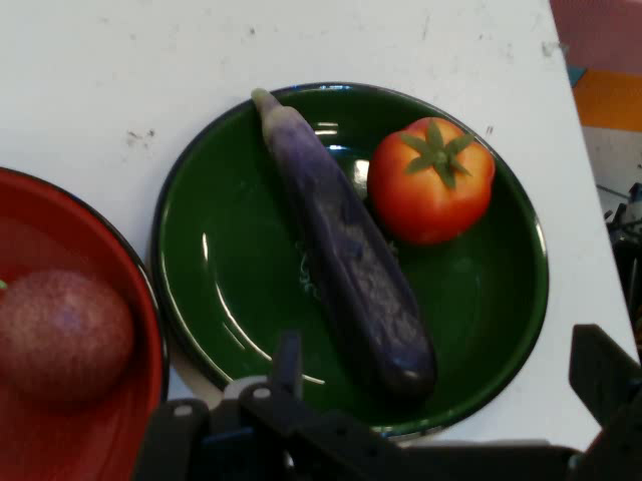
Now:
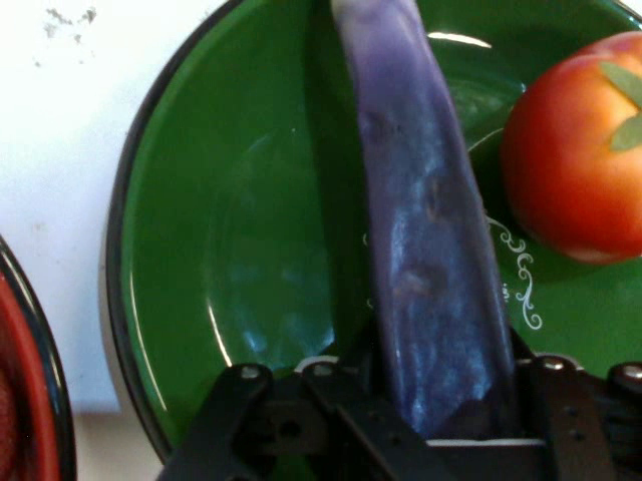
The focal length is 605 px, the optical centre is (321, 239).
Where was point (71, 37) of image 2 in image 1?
[142, 145]
